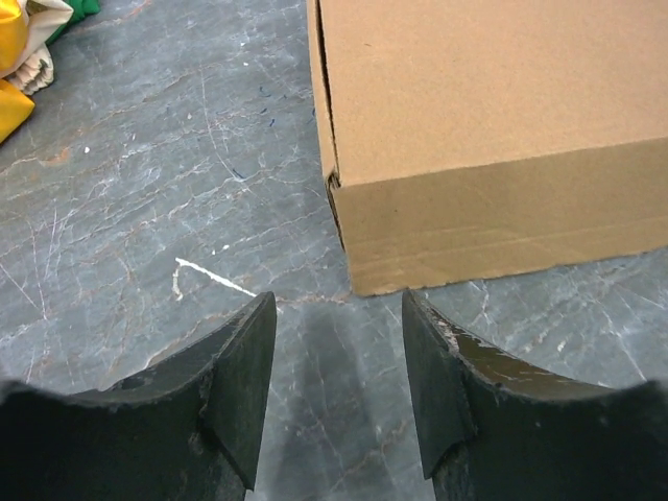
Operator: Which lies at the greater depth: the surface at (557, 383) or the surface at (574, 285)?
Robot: That would be the surface at (574, 285).
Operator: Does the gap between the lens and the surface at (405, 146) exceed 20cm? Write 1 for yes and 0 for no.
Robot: 0
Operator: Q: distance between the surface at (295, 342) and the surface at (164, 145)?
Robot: Somewhere around 16.3cm.
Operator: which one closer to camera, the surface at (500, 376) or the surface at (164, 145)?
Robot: The surface at (500, 376).
